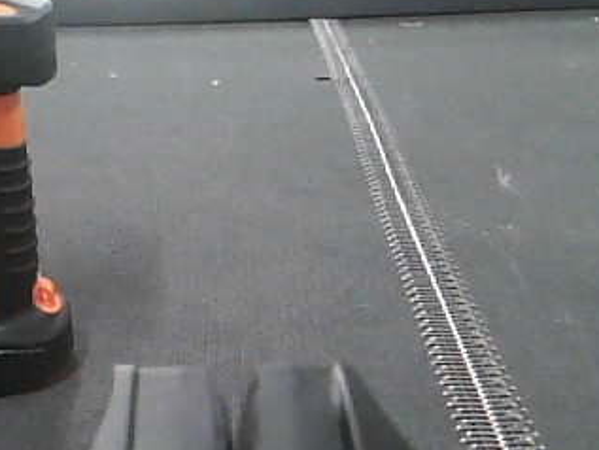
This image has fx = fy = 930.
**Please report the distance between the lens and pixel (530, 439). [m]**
Looks like 0.361 m.

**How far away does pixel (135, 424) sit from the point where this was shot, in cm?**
Around 10.0 cm.

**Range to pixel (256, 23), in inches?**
Depth: 37.0 in.

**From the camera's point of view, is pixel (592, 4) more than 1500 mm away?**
no

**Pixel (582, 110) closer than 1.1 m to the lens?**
yes

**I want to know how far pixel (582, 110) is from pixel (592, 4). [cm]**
Close to 31.9 cm.

